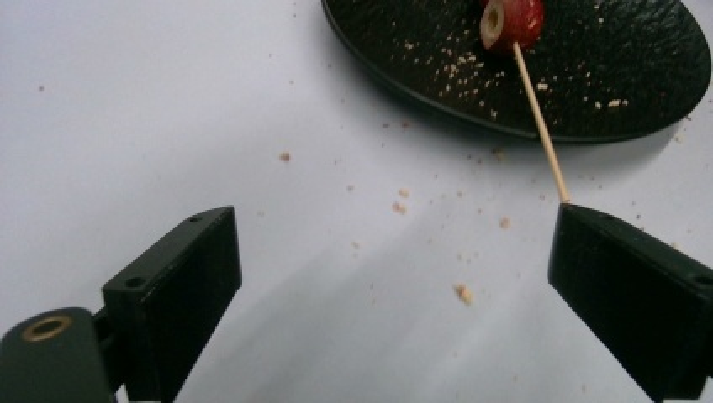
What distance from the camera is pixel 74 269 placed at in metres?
0.128

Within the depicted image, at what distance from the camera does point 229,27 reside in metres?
0.203

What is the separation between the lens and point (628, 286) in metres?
0.072

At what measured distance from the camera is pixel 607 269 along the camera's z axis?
77 millimetres

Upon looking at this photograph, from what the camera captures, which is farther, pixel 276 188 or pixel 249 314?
pixel 276 188

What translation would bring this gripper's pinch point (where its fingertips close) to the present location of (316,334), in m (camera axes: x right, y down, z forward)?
(-0.023, 0.038, 0.010)

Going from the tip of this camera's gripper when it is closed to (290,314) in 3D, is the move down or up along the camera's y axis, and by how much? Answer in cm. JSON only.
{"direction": "down", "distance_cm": 3.2}

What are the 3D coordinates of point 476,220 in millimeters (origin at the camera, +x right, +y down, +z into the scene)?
(50, 8, 151)

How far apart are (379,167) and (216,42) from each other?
0.382 feet

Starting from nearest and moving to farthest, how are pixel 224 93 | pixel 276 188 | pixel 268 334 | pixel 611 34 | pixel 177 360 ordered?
pixel 177 360 → pixel 268 334 → pixel 276 188 → pixel 224 93 → pixel 611 34

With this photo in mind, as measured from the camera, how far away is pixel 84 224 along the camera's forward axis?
13.7cm

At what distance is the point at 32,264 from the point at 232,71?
11.8cm

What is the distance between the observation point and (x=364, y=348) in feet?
0.401

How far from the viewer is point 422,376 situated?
119mm

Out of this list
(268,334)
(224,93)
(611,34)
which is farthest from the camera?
(611,34)

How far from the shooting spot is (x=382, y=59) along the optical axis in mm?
168

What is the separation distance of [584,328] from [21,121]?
246 mm

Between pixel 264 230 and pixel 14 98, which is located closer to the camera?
pixel 264 230

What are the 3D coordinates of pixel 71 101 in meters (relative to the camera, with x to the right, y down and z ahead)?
(-0.132, -0.047, 0.167)

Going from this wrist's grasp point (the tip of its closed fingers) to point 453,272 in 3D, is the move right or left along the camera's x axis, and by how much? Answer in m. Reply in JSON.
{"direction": "right", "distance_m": 0.027}

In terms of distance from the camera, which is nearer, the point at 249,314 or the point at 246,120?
the point at 249,314

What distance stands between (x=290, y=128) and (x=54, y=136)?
0.101m

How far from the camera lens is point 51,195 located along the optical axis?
14.2 cm

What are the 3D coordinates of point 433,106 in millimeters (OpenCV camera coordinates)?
(31, -39, 151)

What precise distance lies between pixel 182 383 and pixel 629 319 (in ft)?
0.291

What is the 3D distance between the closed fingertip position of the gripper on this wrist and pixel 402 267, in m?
0.031

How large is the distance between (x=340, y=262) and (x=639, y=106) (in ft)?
0.515
